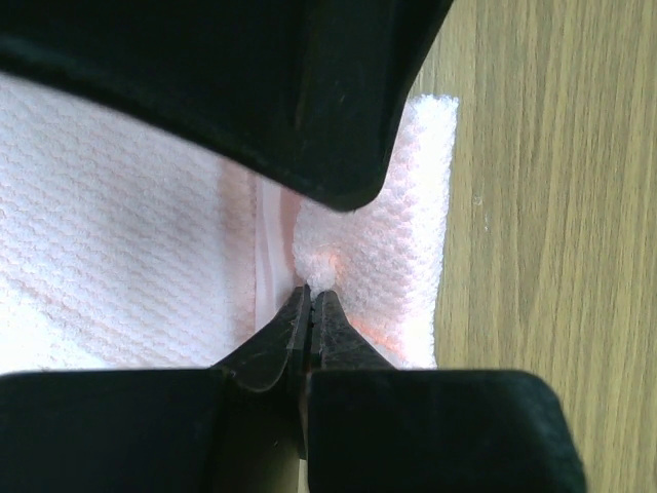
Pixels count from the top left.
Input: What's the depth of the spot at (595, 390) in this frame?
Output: The camera is 20.1 centimetres from the spot at (595, 390).
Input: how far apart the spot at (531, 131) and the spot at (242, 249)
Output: The distance is about 13.3 centimetres.
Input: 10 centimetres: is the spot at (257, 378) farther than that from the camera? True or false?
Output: false
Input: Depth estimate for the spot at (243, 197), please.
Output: Roughly 15.7 centimetres.
